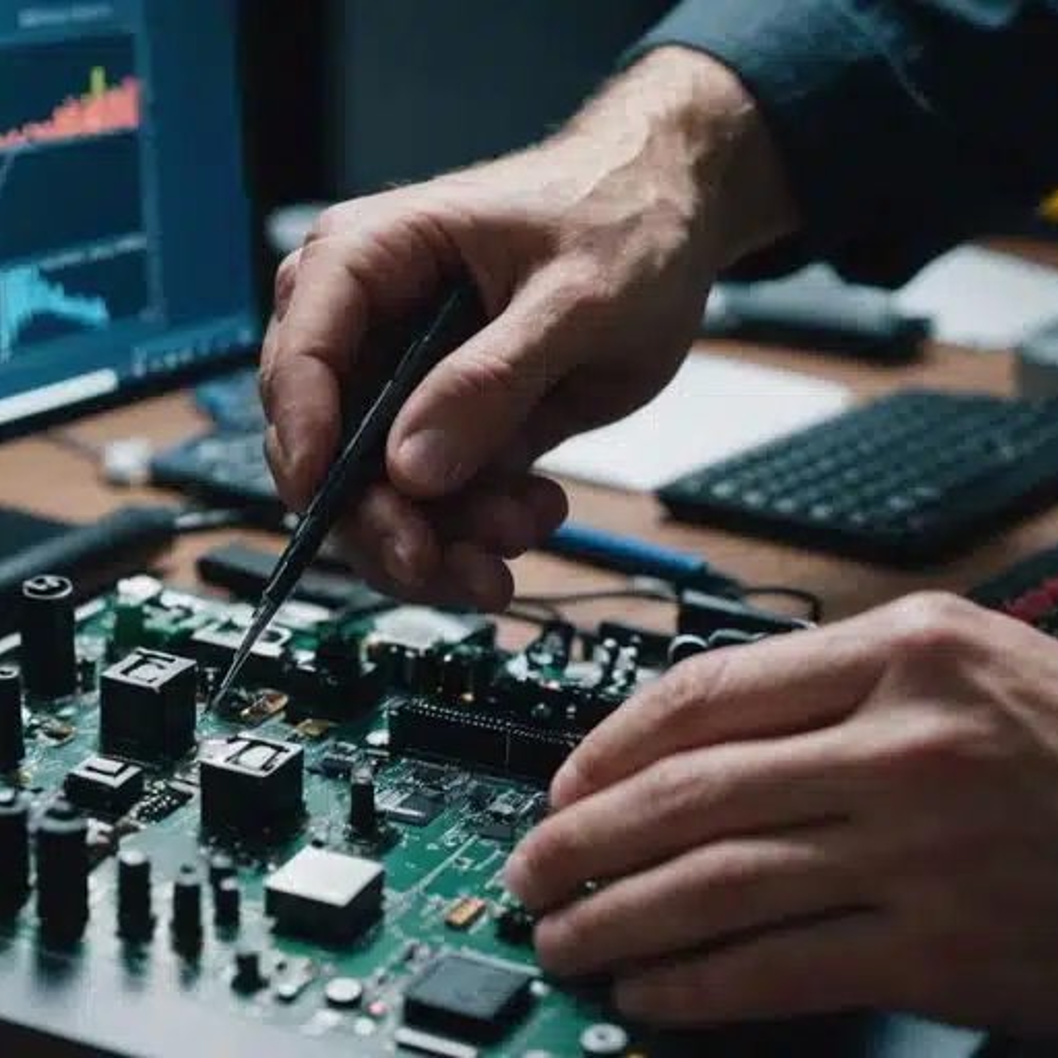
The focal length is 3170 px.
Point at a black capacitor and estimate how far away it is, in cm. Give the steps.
Pixel: (63, 873)
Edges: (63, 800), (63, 943)
Size in the image = 943 − 800 = 143 px
True size ≈ 4.6 cm
Distance from the camera = focal length × true size / size in the image = 3170 × 4.6 / 143 = 102.0 cm
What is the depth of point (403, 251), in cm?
126.6
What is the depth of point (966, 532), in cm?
142.4
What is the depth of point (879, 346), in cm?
175.2
